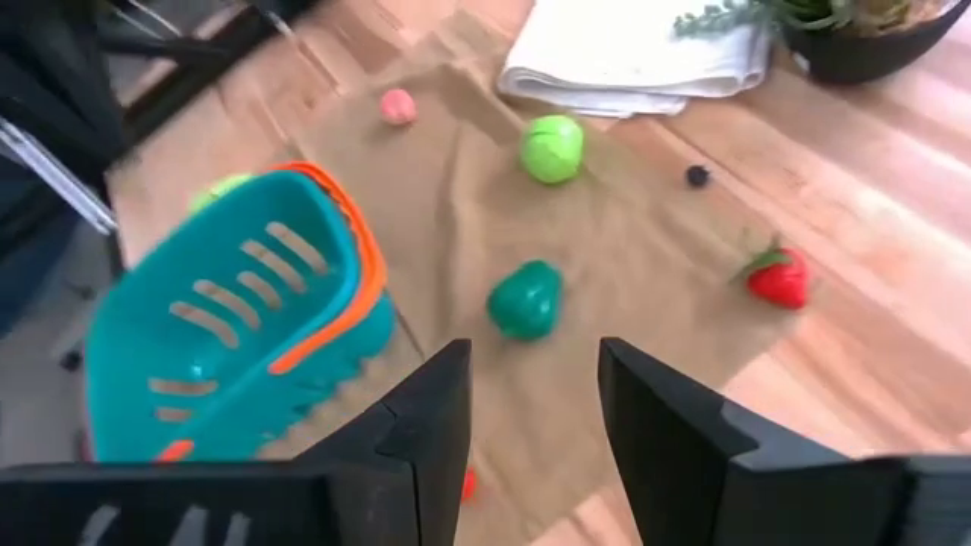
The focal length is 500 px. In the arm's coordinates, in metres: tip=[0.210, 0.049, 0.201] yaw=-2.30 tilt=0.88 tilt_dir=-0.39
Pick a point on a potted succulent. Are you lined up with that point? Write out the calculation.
Potted succulent: at (854, 38)
Going straight down, the gripper lands at: (647, 455)
Gap right in the picture: about 0.157 m
Gap up in the picture: about 0.226 m
Picture right, in the arm's axes = (cos(yaw), sin(yaw)) = (cos(-2.30), sin(-2.30)) = (-0.666, -0.746)
Picture up, in the arm's axes = (-sin(yaw), cos(yaw)) = (0.746, -0.666)
Move = gap right * picture right + gap up * picture up = 0.157 * (-0.666, -0.746) + 0.226 * (0.746, -0.666) = (0.064, -0.268) m
New position = tip + move = (0.210, 0.049) + (0.064, -0.268) = (0.274, -0.219) m
Distance to move = sqrt(0.064^2 + (-0.268)^2) = 0.276 m
Lined up (within 0.02 m)? 0.276 >= 0.02, so no
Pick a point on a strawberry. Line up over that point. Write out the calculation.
Strawberry: at (777, 272)
Going straight down, the gripper lands at: (647, 455)
Gap right in the picture: about 0.088 m
Gap up in the picture: about 0.093 m
Picture right, in the arm's axes = (cos(yaw), sin(yaw)) = (cos(-2.30), sin(-2.30)) = (-0.666, -0.746)
Picture up, in the arm's axes = (-sin(yaw), cos(yaw)) = (0.746, -0.666)
Move = gap right * picture right + gap up * picture up = 0.088 * (-0.666, -0.746) + 0.093 * (0.746, -0.666) = (0.011, -0.128) m
New position = tip + move = (0.210, 0.049) + (0.011, -0.128) = (0.221, -0.079) m
Distance to move = sqrt(0.011^2 + (-0.128)^2) = 0.128 m
Already lined up (within 0.02 m)? 0.128 >= 0.02, so no
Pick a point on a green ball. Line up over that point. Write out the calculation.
Green ball: at (551, 153)
Going straight down, the gripper lands at: (647, 455)
Gap right in the picture: about -0.038 m
Gap up in the picture: about 0.210 m
Picture right, in the arm's axes = (cos(yaw), sin(yaw)) = (cos(-2.30), sin(-2.30)) = (-0.666, -0.746)
Picture up, in the arm's axes = (-sin(yaw), cos(yaw)) = (0.746, -0.666)
Move = gap right * picture right + gap up * picture up = -0.038 * (-0.666, -0.746) + 0.210 * (0.746, -0.666) = (0.182, -0.112) m
New position = tip + move = (0.210, 0.049) + (0.182, -0.112) = (0.392, -0.063) m
Distance to move = sqrt(0.182^2 + (-0.112)^2) = 0.214 m
Already lined up (within 0.02 m)? 0.214 >= 0.02, so no
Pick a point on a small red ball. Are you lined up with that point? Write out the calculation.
Small red ball: at (399, 111)
Going straight down, the gripper lands at: (647, 455)
Gap right in the picture: about -0.184 m
Gap up in the picture: about 0.313 m
Picture right, in the arm's axes = (cos(yaw), sin(yaw)) = (cos(-2.30), sin(-2.30)) = (-0.666, -0.746)
Picture up, in the arm's axes = (-sin(yaw), cos(yaw)) = (0.746, -0.666)
Move = gap right * picture right + gap up * picture up = -0.184 * (-0.666, -0.746) + 0.313 * (0.746, -0.666) = (0.356, -0.071) m
New position = tip + move = (0.210, 0.049) + (0.356, -0.071) = (0.566, -0.022) m
Distance to move = sqrt(0.356^2 + (-0.071)^2) = 0.363 m
Lined up (within 0.02 m)? 0.363 >= 0.02, so no
